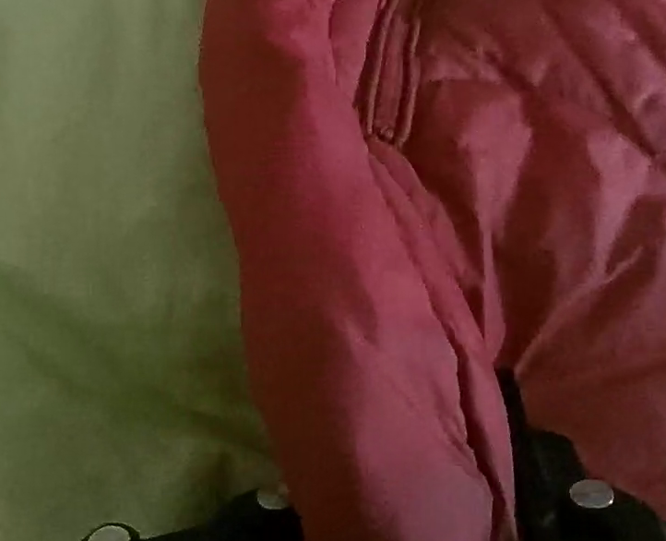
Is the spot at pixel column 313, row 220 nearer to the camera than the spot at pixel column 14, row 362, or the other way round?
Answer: The spot at pixel column 313, row 220
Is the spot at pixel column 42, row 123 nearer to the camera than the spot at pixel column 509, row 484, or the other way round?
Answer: The spot at pixel column 509, row 484
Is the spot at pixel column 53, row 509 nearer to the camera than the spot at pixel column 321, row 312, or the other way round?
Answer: The spot at pixel column 321, row 312
